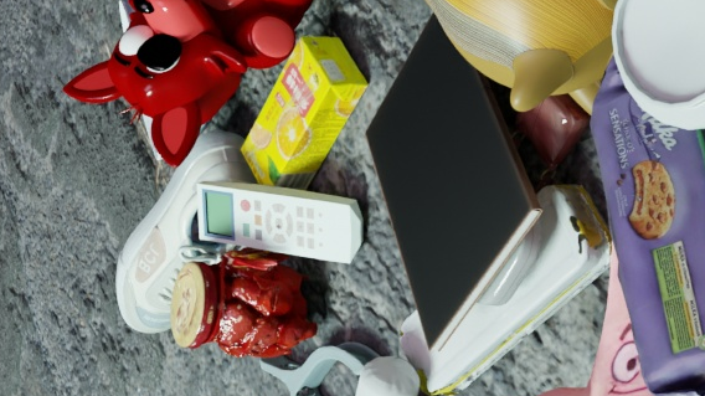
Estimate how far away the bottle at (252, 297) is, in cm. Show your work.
Opposite edges: (170, 324), (316, 324)
Actual size ≈ 12.0 cm
Apparent size = 316 − 170 = 146 px
Focal length ≈ 1140 px
Distance = focal length × actual size / apparent size = 1140 × 12.0 / 146 = 93.7 cm
